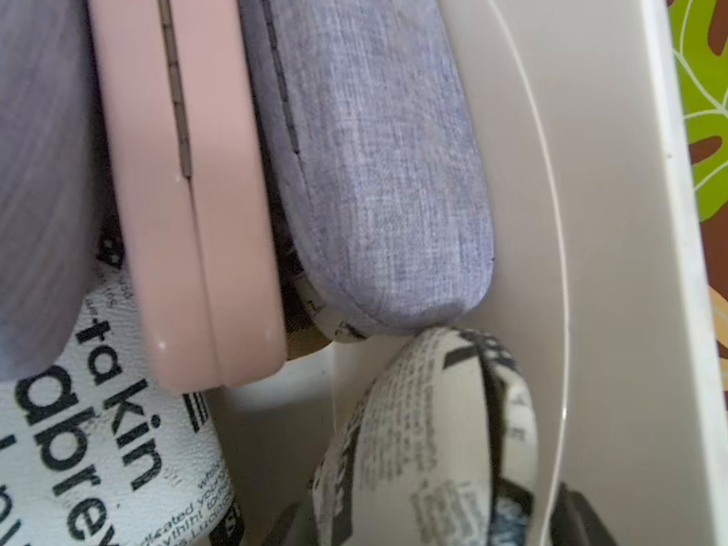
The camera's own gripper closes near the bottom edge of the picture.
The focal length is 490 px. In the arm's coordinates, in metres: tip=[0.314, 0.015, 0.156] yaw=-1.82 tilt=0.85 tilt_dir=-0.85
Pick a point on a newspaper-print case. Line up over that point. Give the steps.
Newspaper-print case: pixel (423, 458)
Spot straight below the gripper: (424, 529)
Error right in the picture ≈ -0.002 m
Error up in the picture ≈ 0.013 m
Picture right, in the arm's axes = (cos(yaw), sin(yaw)) = (cos(-1.82), sin(-1.82)) = (-0.247, -0.969)
Picture up, in the arm's axes = (-sin(yaw), cos(yaw)) = (0.969, -0.247)
Move = error right × picture right + error up × picture up = -0.002 × (-0.247, -0.969) + 0.013 × (0.969, -0.247) = (0.013, -0.001) m
New position = tip + move = (0.314, 0.015) + (0.013, -0.001) = (0.327, 0.014) m
Distance to move = √(0.013² + (-0.001)²) = 0.013 m
Lined up already (within 0.02 m)? 0.013 < 0.02, so yes
